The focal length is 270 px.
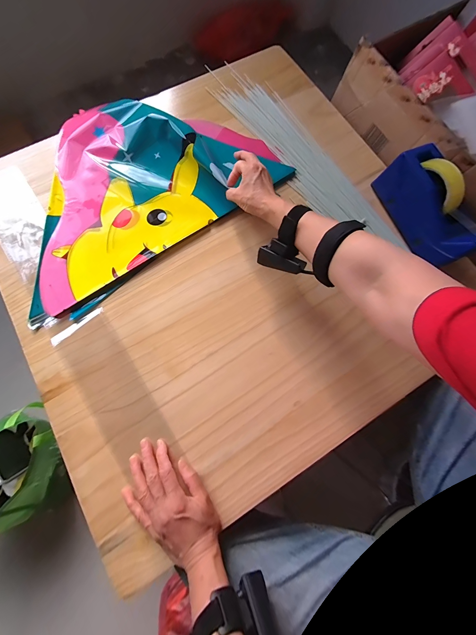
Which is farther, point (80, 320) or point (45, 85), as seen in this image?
point (45, 85)

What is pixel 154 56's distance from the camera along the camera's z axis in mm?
1106

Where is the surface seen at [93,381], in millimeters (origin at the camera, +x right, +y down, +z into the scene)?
(-237, 96, 441)

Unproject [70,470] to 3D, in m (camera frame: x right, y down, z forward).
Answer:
(-0.259, 0.224, 0.435)

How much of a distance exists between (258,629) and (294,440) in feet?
0.665

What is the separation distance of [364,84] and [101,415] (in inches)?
32.09

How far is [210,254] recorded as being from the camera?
48.5 centimetres

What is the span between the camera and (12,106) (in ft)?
3.343

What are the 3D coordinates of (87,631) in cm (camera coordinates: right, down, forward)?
(-50.4, 100.1, 102.5)

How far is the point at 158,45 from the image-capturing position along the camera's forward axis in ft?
3.510

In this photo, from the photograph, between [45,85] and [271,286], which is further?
[45,85]

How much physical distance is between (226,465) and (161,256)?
36.2 cm

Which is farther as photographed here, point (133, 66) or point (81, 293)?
point (133, 66)

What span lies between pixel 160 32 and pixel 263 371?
5.111ft

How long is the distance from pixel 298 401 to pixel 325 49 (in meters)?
1.821

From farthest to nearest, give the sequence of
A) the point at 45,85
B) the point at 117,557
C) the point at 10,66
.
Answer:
1. the point at 45,85
2. the point at 10,66
3. the point at 117,557

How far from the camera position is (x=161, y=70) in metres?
1.159

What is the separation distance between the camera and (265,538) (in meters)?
0.490

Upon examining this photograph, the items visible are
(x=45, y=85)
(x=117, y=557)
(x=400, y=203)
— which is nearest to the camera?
(x=117, y=557)

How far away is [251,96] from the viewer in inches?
21.31

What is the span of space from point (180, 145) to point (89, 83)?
3.962 feet

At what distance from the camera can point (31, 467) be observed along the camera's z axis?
2.305ft

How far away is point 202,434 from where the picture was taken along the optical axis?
1.500 ft
